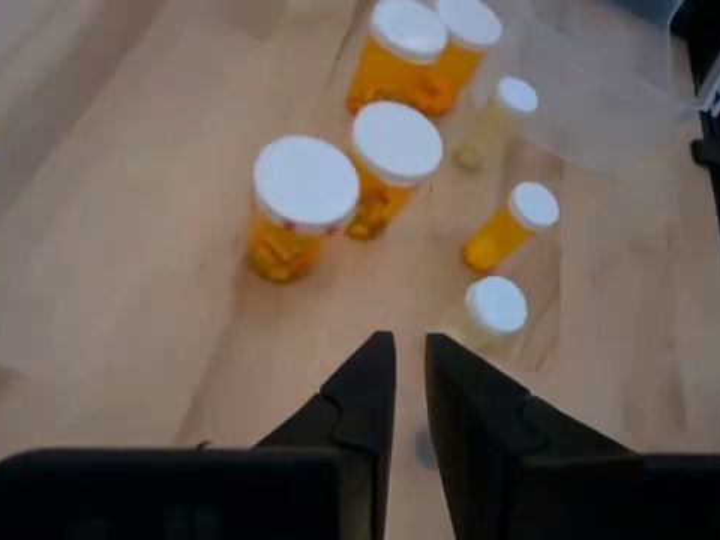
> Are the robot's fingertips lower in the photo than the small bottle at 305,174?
yes
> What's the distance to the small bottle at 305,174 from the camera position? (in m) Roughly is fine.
0.21
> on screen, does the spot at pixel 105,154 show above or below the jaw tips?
above
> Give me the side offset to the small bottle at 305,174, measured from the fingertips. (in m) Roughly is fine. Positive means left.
+0.04
